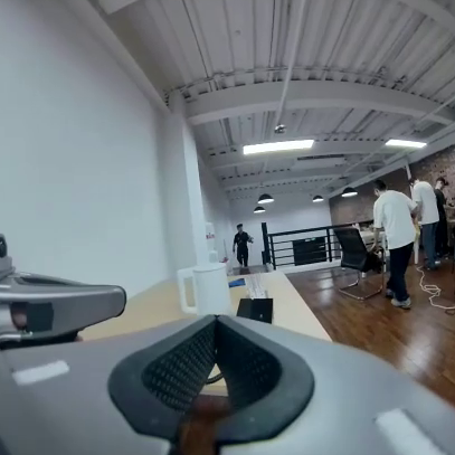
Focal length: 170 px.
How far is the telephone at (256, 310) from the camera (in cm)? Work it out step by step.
True size: about 11.3 cm
Endpoints: (237, 310), (272, 310)
Size in pixels = 272 - 237 = 35 px
Distance from the camera = focal length * true size / size in pixels = 170 * 11.3 / 35 = 54.9 cm
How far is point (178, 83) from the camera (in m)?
1.590
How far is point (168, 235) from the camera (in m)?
1.635
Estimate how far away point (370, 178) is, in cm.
422.0
